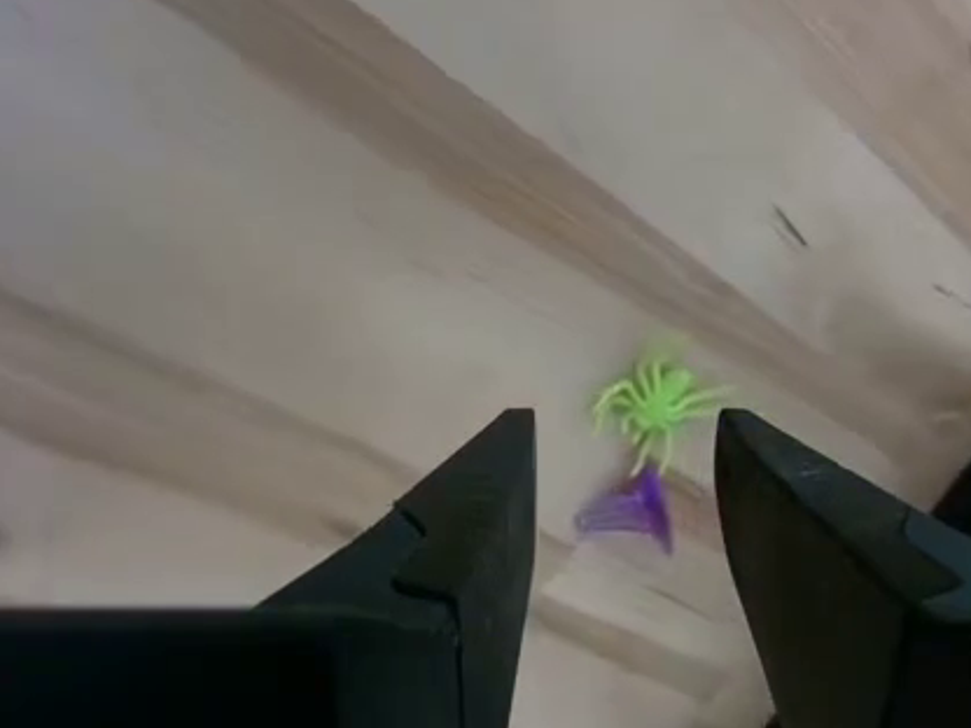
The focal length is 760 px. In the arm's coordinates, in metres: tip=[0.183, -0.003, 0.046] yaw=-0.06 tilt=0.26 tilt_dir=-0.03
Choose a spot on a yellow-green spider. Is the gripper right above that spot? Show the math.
Yellow-green spider: at (652, 400)
Going straight down, the gripper lands at: (552, 320)
Gap right in the image ~ 0.023 m
Gap up in the image ~ -0.022 m
Image right, in the arm's axes = (cos(yaw), sin(yaw)) = (cos(-0.06), sin(-0.06)) = (0.998, -0.060)
Image up, in the arm's axes = (-sin(yaw), cos(yaw)) = (0.060, 0.998)
Move = gap right * image right + gap up * image up = 0.023 * (0.998, -0.060) + (-0.022) * (0.060, 0.998) = (0.022, -0.023) m
Goal = tip + move = (0.183, -0.003) + (0.022, -0.023) = (0.205, -0.026) m
Distance to move = sqrt(0.022**2 + (-0.023)**2) = 0.032 m
Lined up (within 0.02 m)? 0.032 >= 0.02, so no
